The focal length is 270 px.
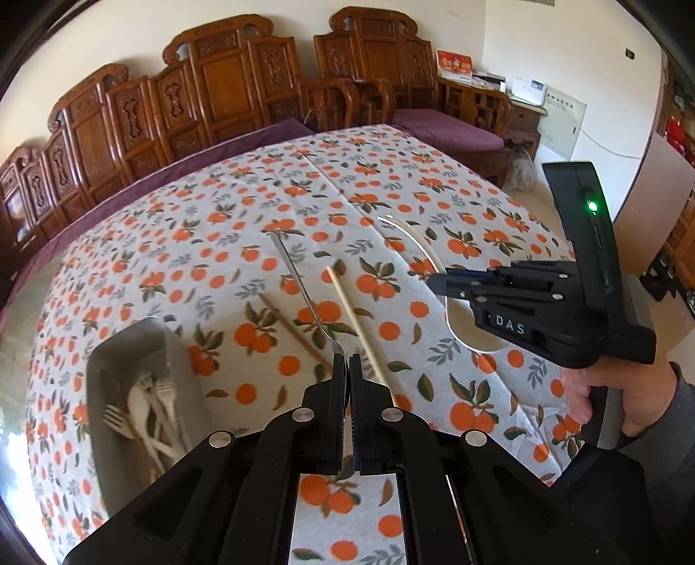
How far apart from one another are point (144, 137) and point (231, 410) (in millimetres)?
1291

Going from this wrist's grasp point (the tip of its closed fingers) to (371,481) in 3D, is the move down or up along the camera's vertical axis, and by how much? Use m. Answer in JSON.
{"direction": "down", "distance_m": 0.111}

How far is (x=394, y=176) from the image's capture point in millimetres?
448

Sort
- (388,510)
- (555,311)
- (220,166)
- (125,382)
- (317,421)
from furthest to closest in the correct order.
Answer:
(220,166) → (125,382) → (388,510) → (555,311) → (317,421)

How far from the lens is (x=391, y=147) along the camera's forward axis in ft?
1.779

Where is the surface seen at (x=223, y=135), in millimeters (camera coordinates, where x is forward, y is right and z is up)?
(965, -564, 729)

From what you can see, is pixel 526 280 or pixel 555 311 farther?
pixel 526 280

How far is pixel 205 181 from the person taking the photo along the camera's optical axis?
1.591 feet

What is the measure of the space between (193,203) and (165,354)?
12.75 inches

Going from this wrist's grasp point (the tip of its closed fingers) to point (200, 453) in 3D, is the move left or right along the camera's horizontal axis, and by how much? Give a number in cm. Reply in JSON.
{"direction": "left", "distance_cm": 4.1}

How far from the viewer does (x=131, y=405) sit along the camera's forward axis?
18.4 centimetres

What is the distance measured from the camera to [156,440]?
175mm

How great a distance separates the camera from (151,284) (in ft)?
1.008

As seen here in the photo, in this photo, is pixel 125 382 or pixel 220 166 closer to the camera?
pixel 125 382

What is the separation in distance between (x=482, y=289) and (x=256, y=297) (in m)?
0.228

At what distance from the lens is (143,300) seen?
291mm

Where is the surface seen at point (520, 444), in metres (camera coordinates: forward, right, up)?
(0.176, 0.157, -0.135)

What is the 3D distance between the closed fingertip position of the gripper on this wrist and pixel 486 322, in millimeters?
89

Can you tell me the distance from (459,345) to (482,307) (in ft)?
0.347

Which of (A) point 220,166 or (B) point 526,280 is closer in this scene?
(B) point 526,280

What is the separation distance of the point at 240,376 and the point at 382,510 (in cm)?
17.3

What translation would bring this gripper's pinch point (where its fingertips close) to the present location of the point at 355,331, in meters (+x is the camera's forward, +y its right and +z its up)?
(0.128, 0.008, 0.000)

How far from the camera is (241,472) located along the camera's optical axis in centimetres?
6.1

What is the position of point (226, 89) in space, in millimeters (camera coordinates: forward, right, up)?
(837, -537, 923)

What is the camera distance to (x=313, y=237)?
1.128 ft

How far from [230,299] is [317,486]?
21.6cm

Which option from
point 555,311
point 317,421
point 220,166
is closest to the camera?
point 317,421
